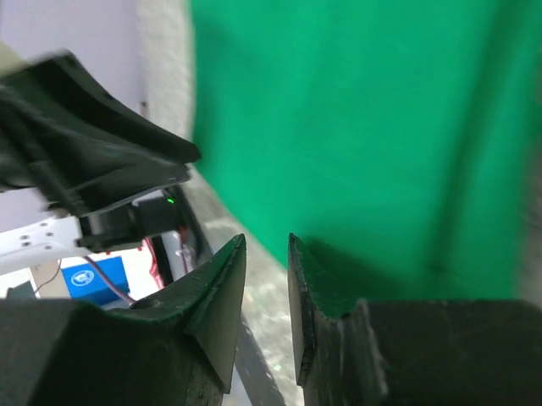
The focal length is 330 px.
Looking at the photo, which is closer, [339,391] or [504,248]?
[339,391]

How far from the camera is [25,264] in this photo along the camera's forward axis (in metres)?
0.456

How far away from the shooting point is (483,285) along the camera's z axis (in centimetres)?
10.2

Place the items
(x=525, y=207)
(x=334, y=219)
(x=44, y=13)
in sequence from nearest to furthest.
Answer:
(x=525, y=207), (x=334, y=219), (x=44, y=13)

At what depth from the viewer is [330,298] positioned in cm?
7.9

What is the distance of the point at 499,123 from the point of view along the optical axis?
90mm

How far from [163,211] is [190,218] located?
5.6 cm

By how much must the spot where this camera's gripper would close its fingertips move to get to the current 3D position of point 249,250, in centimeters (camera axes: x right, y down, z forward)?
(-2.1, 2.8, 16.2)

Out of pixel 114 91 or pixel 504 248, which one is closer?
pixel 504 248

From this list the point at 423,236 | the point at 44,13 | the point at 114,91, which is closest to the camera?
the point at 423,236

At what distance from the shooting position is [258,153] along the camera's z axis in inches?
8.26

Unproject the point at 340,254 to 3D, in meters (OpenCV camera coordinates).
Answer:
(0.029, 0.024, 0.154)

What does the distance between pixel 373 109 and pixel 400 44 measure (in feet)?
0.083

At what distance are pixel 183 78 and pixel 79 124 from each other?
0.183 metres

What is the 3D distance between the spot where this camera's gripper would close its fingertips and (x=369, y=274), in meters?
0.047

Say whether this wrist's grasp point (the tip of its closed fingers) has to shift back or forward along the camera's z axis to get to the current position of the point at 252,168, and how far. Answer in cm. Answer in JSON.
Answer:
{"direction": "forward", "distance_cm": 6.8}

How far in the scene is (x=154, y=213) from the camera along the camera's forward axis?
52.3cm

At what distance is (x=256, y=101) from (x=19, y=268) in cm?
45.7

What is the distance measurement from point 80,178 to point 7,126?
5.2 centimetres

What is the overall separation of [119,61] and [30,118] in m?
0.493

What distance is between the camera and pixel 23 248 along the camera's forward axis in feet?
1.463

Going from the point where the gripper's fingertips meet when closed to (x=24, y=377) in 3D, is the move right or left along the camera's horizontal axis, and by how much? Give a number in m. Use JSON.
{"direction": "left", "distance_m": 0.017}

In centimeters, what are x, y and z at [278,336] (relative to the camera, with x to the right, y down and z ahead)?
(0.0, 12.0, 29.5)

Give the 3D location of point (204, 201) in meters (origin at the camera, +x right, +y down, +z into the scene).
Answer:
(-0.094, 0.000, 0.424)

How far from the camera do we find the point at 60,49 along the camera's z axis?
57.5 centimetres

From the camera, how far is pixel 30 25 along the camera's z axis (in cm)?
53.7

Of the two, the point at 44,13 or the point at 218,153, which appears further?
the point at 44,13
